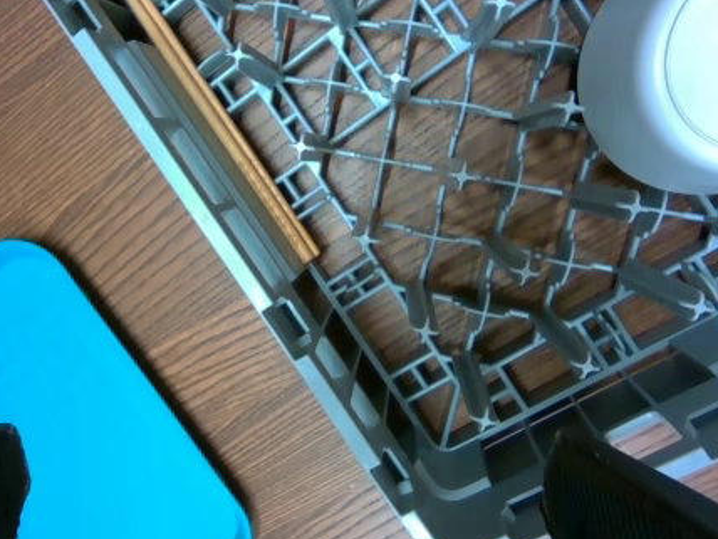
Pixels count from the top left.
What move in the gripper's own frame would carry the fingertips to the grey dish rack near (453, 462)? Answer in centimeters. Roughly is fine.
10 cm to the right, 18 cm down, 18 cm forward
